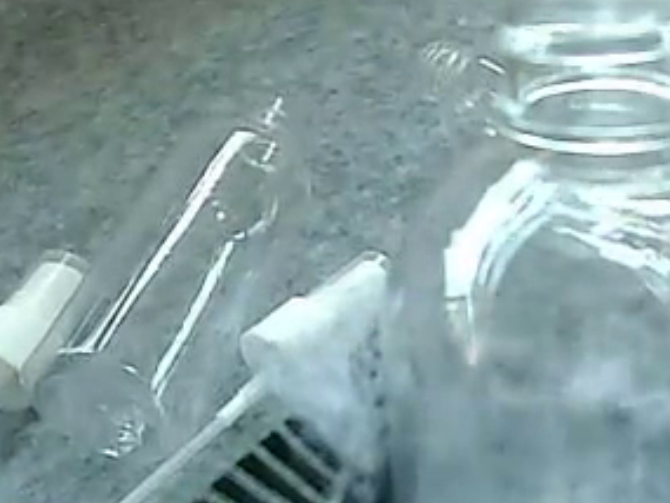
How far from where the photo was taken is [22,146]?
1.215ft

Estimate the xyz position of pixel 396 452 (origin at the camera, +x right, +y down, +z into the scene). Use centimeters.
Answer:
(0.6, 2.0, 10.9)

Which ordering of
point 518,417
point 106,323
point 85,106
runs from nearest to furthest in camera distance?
point 518,417 < point 106,323 < point 85,106

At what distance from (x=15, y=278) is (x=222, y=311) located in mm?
68

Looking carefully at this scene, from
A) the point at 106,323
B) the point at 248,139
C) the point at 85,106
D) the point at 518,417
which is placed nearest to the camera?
the point at 518,417

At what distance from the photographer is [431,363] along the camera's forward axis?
10.1 centimetres

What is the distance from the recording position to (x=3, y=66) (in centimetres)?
41.2

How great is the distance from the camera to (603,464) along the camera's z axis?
0.10 m

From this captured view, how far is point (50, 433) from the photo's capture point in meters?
0.27

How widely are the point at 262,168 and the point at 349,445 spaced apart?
0.23 m

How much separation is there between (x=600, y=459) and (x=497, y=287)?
1.8 cm

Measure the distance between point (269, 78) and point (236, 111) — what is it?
2.0 cm

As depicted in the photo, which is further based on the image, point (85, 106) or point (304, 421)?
point (85, 106)

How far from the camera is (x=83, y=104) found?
38.2 centimetres

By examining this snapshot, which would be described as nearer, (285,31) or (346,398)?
(346,398)

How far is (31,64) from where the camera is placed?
0.41 meters

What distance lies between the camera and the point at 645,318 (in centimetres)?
9.3

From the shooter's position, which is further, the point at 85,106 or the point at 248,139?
the point at 85,106

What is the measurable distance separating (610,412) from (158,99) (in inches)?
11.89

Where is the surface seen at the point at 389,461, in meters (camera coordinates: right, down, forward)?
(0.006, 0.022, 0.110)

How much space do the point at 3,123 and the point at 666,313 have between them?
0.33 meters

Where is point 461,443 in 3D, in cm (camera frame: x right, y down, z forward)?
(1.2, 1.8, 10.0)

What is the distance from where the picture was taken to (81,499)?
25.8cm
